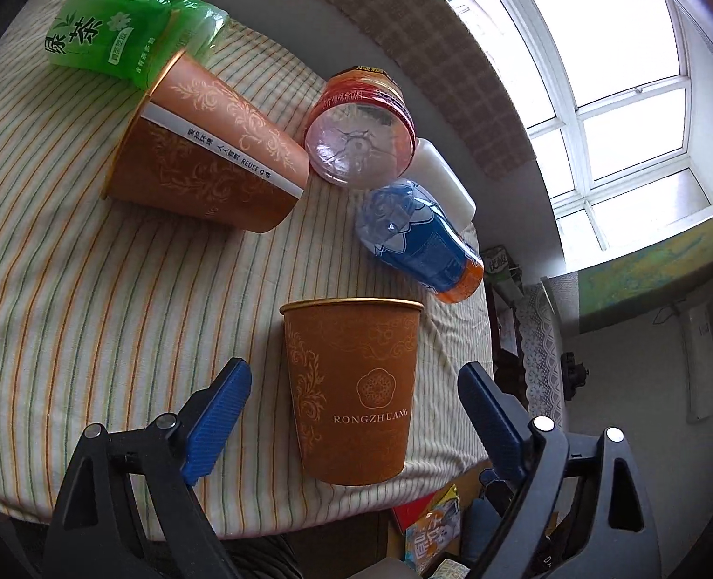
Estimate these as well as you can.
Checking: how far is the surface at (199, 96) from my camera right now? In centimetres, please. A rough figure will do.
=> 7cm
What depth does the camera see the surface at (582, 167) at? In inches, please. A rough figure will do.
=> 49in
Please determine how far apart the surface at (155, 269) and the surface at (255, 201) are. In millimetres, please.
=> 56mm
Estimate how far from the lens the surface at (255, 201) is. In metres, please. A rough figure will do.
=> 0.11m
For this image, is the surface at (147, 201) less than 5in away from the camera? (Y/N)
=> Y
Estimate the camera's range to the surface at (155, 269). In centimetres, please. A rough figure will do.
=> 11cm
